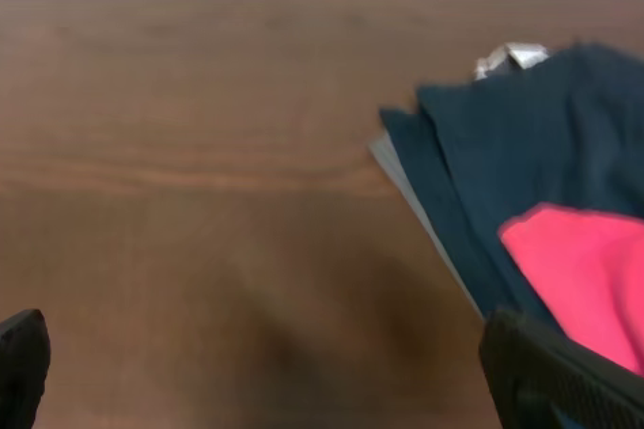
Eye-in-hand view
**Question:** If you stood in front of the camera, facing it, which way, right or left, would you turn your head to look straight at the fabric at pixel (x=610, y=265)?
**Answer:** Left

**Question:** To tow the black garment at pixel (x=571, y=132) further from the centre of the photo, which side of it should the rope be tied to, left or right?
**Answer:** Right

